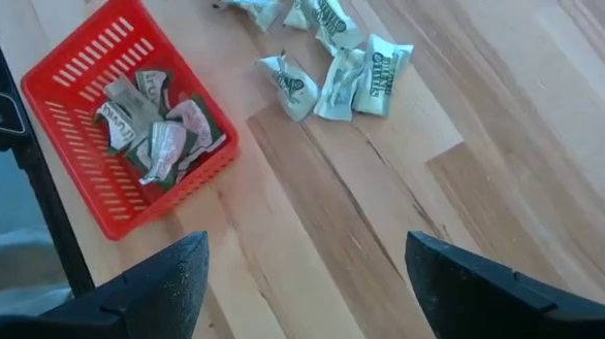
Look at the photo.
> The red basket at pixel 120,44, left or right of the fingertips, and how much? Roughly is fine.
Left: 0.14 meters.
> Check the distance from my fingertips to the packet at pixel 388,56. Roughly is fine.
0.20 meters.
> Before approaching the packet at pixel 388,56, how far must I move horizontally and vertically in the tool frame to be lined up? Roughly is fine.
Right: 0.07 meters, up: 0.06 meters.
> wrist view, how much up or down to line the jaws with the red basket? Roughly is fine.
Up: 0.07 meters.
